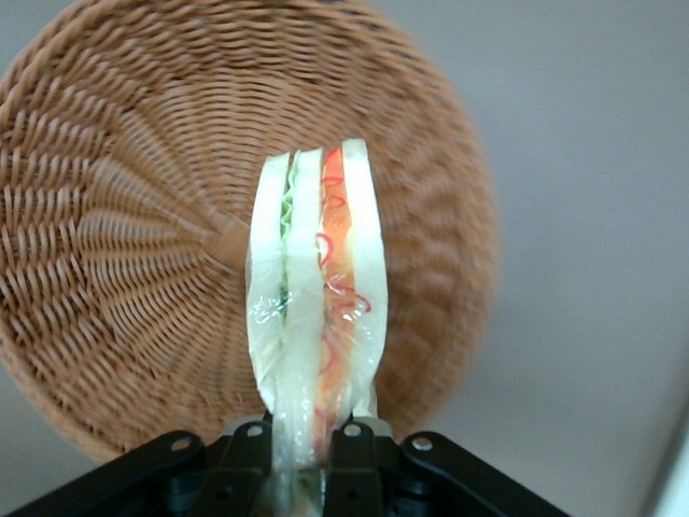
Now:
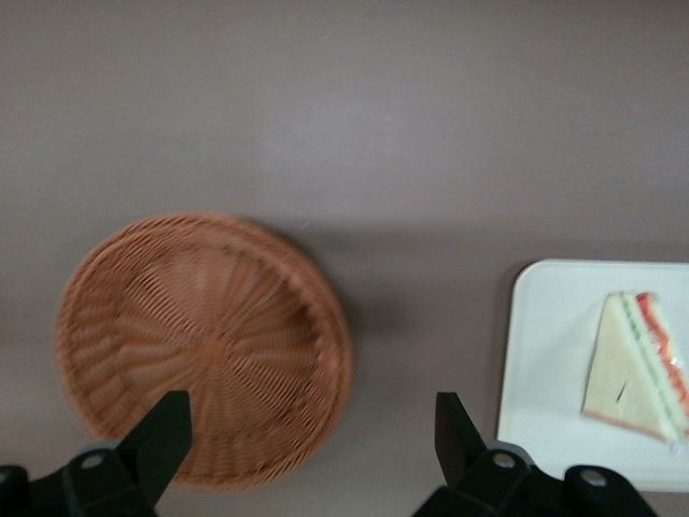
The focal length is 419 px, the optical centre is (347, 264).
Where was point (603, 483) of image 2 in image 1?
on the gripper
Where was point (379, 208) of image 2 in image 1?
[570, 89]
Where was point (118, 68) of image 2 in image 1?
out of view
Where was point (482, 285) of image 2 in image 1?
out of view
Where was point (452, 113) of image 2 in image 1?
out of view
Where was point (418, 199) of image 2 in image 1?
[637, 90]
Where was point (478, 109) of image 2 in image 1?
out of view
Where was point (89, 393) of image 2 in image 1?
[6, 266]
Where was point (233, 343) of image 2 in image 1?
hidden
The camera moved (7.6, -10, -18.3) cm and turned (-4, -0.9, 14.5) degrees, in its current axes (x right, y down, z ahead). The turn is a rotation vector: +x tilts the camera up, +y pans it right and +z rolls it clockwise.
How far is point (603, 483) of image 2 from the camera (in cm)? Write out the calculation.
Match in image 1: it moves with the camera, so can't triangulate
Depth by eye ≈ 9.2 cm
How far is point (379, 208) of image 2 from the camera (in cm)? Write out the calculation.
Match in image 1: (570, 89)
Lens distortion: small
Corrected for the turn = (570, 89) rotated by (4, 0.9, -14.5) degrees = (530, -2)
Shift in y = -2 - 208 = -210 px
Pixels from centre = -2 - 264 = -266 px
Depth = (focal length · move down - pixels from centre · move ahead) / shift = (419 · (-10) - (-266) · (-18.3)) / (-210) = (-4190 - 4867.8) / (-210) = -9057.8 / (-210) = 43.1 cm
